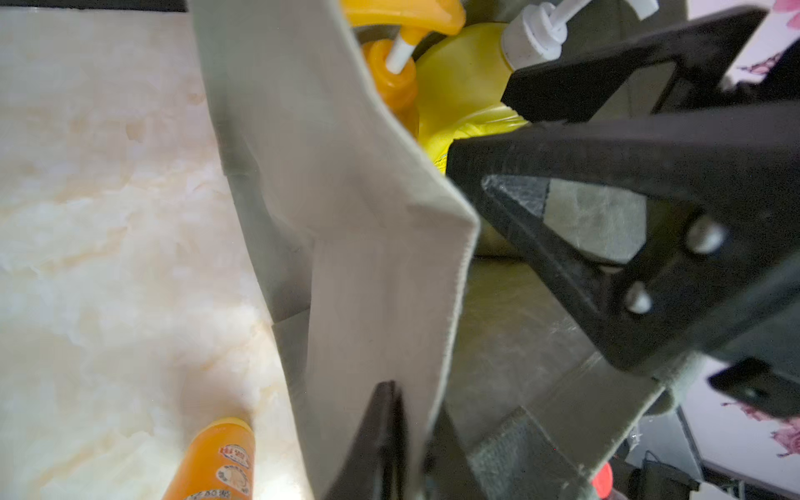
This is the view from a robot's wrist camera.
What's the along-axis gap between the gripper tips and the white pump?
I'd say 0.141 meters.
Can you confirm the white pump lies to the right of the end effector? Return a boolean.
True
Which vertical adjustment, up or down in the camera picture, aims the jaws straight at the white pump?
Up, in the image.
